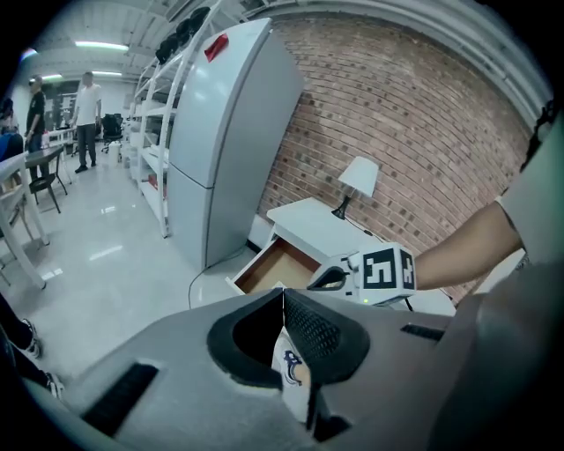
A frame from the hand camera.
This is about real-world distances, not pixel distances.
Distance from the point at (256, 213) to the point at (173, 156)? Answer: Approx. 0.818 m.
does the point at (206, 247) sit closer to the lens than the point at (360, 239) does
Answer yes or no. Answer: No.
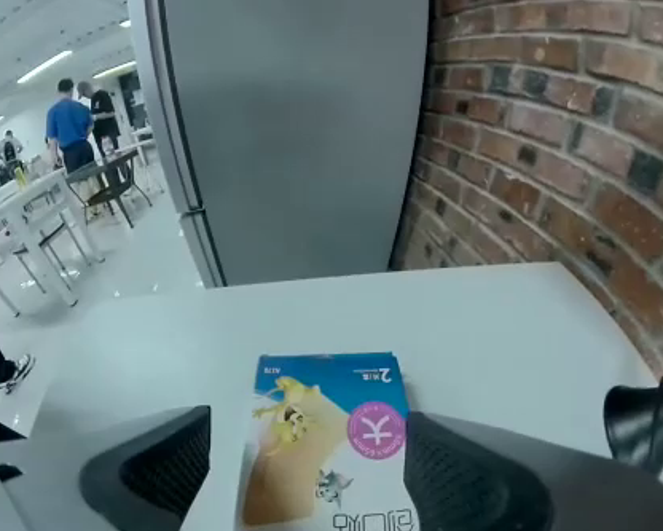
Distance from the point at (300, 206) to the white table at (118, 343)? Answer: Approx. 0.464 m.
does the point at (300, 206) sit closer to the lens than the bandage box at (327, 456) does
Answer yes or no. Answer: No.
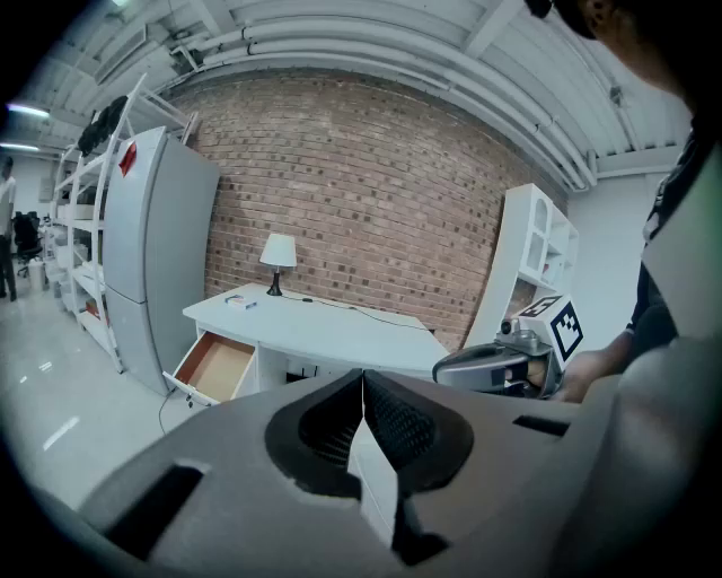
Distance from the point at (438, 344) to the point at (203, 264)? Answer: Approx. 1.595 m.
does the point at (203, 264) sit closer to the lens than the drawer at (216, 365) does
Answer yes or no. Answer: No.
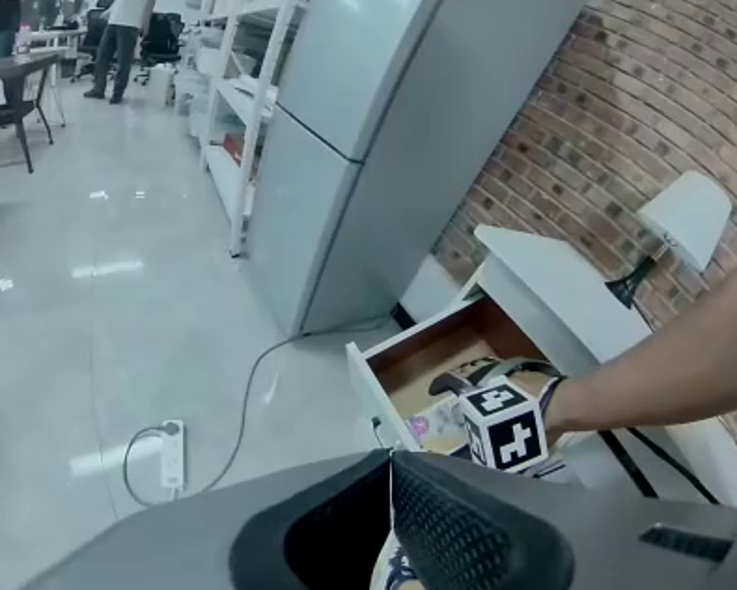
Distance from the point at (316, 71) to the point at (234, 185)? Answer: Approx. 0.912 m.
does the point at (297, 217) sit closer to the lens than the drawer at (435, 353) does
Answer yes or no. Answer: No.
